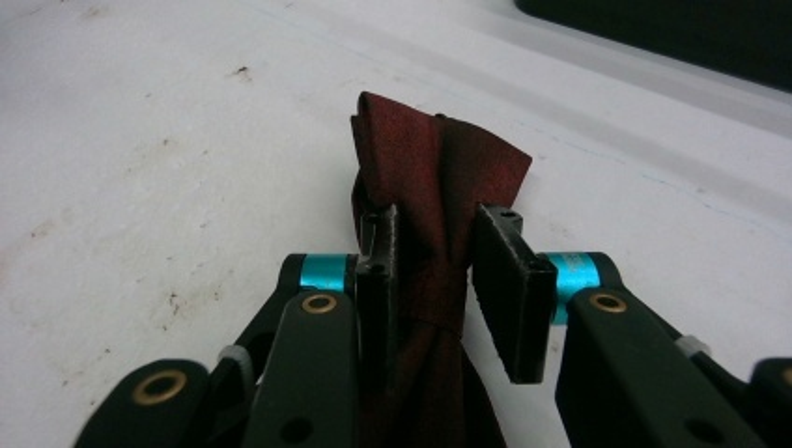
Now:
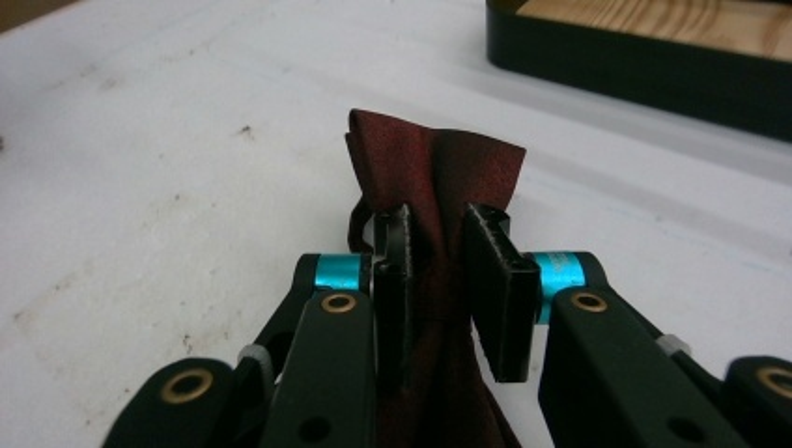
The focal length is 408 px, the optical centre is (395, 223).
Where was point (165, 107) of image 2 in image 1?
[154, 41]
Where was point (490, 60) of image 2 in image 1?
[517, 5]
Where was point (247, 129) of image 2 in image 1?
[244, 70]
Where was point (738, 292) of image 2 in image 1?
[788, 276]
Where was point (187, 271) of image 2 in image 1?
[175, 224]
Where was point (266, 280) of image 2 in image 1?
[261, 238]
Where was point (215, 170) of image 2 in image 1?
[208, 114]
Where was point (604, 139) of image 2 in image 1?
[642, 98]
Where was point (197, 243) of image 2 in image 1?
[186, 193]
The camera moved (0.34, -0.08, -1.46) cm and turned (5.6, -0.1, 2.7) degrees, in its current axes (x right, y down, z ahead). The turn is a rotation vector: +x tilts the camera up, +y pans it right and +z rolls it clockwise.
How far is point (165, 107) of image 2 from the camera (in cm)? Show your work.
Match in image 1: (154, 41)
Lens distortion: small
Without the rotation = (154, 41) rotated by (-5.6, 0.1, -2.7) degrees = (157, 98)
Parallax in y = 98 − 107 = -9 px, too small to triangulate
Estimated depth ≈ 23.6 cm
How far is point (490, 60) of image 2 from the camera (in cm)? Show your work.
Match in image 1: (517, 5)
Lens distortion: small
Without the rotation = (517, 5) rotated by (-5.6, 0.1, -2.7) degrees = (503, 49)
Parallax in x = 503 − 490 = 13 px
Pixels from centre = 503 − 395 = 108 px
Depth = (focal length × move right − pixels from centre × move ahead) / parallax = (408 × 0.34 − 108 × (-1.46)) / 13 = (138.72 − (-157.68)) / 13 = 296.4 / 13 = 22.8 cm
